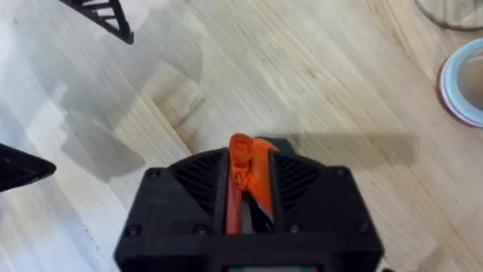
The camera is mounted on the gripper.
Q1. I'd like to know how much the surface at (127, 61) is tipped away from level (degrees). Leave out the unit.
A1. 0

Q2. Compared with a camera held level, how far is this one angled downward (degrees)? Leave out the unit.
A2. 83

